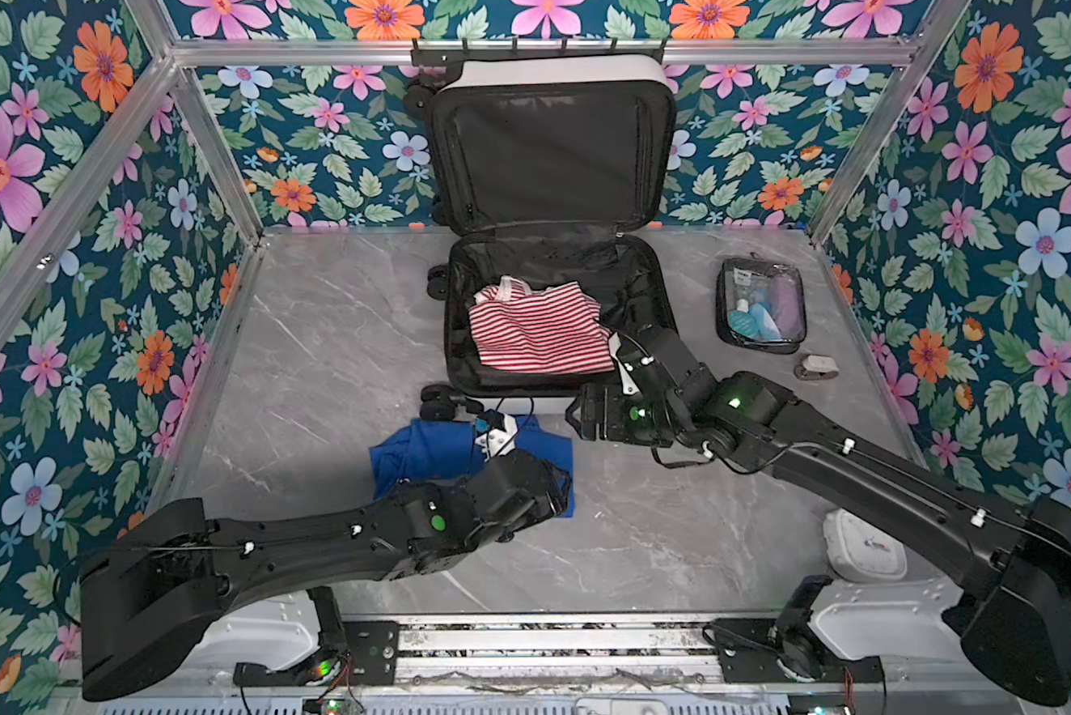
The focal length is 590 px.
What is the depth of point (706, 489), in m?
0.89
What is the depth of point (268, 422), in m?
0.95
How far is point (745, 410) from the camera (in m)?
0.55
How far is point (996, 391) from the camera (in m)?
0.84
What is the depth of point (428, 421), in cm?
92.1
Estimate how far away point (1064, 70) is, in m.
0.72
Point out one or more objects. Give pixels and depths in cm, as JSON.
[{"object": "clear toiletry pouch black trim", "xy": [760, 303], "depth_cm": 109.5}, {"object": "small grey white box", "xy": [814, 367], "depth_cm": 97.6}]
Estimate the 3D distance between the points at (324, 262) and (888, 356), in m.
1.06
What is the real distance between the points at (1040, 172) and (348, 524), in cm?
92.2
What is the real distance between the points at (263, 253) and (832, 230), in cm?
117.6
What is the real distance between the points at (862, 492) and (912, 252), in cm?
69.0
